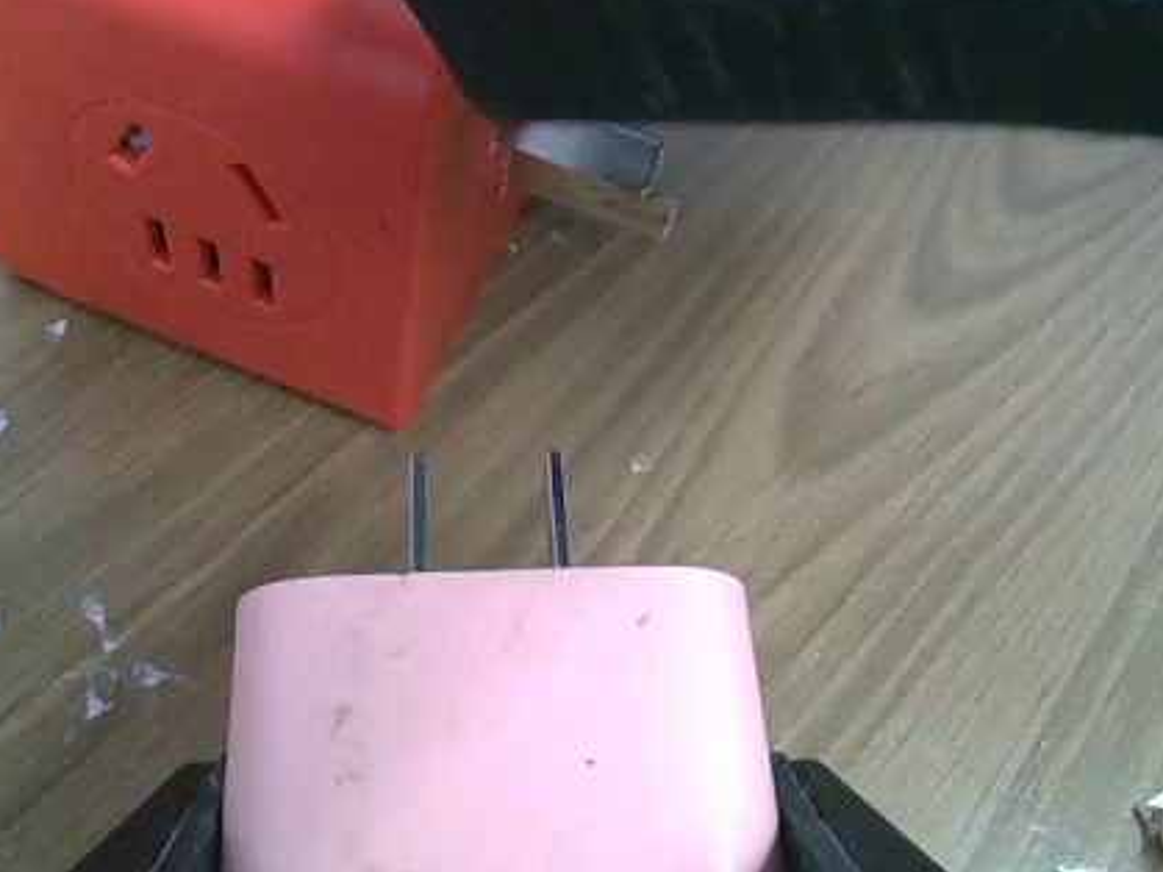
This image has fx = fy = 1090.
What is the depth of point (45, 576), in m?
0.122
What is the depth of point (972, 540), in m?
0.141
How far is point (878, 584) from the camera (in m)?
0.136
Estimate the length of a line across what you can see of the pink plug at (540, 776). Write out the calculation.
Physical span: about 4.2 cm
Edge pixels: (226, 776), (770, 776)
Apparent span = 770 - 226 = 544 px
